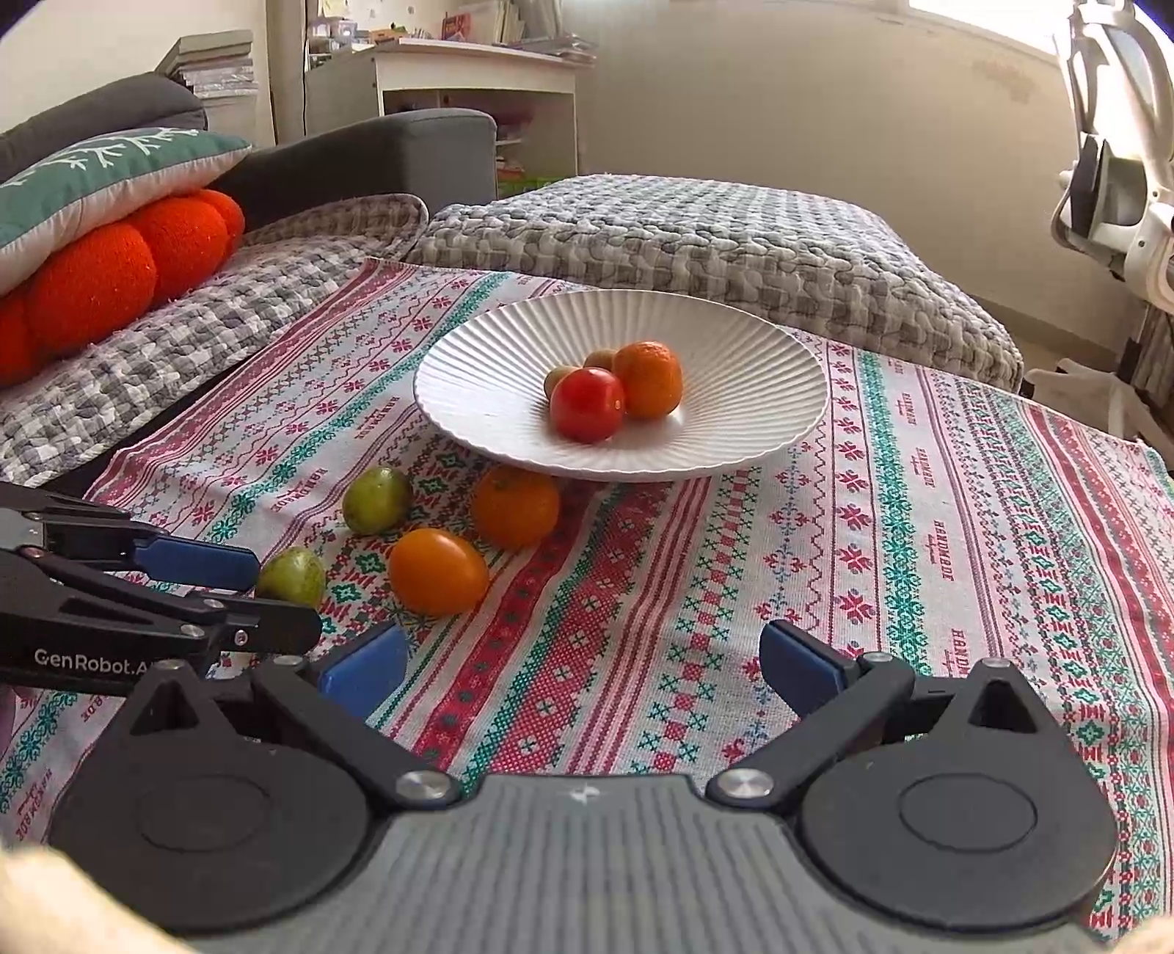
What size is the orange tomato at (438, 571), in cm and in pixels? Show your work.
True size ≈ 3.2 cm
Edges: (438, 529), (438, 616)
Size in pixels = 616 − 529 = 87 px
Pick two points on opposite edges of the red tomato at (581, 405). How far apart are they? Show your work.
True size ≈ 3.6 cm
Edges: (550, 408), (624, 402)
Size in pixels = √((624 − 550)² + (408 − 402)²) = 74 px
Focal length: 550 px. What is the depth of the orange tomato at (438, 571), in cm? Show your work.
Depth = focal length × true size / size in pixels = 550 × 3.2 / 87 = 20.2 cm
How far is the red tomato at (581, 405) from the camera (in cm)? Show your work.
Depth = focal length × true size / size in pixels = 550 × 3.6 / 74 = 26.8 cm
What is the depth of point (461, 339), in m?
0.306
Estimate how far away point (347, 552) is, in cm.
22.3
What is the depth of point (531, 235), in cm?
46.3
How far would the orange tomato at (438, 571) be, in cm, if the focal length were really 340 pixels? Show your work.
Depth = focal length × true size / size in pixels = 340 × 3.2 / 87 = 12.5 cm
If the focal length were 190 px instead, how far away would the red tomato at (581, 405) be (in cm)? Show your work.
Depth = focal length × true size / size in pixels = 190 × 3.6 / 74 = 9.2 cm
